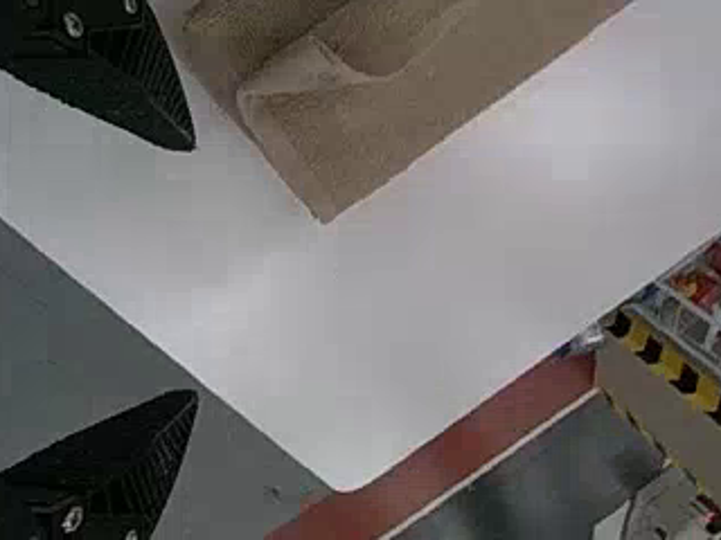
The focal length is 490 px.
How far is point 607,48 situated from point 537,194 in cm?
12.8

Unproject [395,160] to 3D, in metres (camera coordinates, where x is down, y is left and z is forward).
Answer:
(-0.073, -0.024, 0.325)

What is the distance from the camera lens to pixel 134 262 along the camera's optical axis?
306 mm

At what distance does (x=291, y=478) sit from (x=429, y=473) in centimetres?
92.8

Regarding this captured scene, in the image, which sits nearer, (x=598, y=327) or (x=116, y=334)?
(x=116, y=334)

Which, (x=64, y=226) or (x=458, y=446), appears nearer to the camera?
(x=64, y=226)

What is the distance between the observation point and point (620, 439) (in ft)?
13.011

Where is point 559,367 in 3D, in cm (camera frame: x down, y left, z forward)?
(53.5, -108.9, 260.7)

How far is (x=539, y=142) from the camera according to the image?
0.396 metres

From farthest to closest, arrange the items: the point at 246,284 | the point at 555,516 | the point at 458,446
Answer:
1. the point at 555,516
2. the point at 458,446
3. the point at 246,284

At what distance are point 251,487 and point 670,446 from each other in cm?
213.0

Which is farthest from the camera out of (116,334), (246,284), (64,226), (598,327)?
(598,327)

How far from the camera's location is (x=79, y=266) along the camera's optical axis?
293 millimetres

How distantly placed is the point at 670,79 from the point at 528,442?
300.7cm

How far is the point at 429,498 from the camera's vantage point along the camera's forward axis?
2.844 metres

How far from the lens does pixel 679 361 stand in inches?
82.56

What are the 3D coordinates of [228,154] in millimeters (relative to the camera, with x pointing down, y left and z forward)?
(-68, 77, 292)

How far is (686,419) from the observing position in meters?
2.237

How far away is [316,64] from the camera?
23.2 centimetres

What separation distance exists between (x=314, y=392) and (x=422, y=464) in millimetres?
2290

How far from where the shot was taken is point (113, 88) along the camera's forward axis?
154 millimetres

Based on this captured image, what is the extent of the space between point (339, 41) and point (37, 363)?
139.5 cm

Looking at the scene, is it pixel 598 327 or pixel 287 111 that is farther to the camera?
pixel 598 327
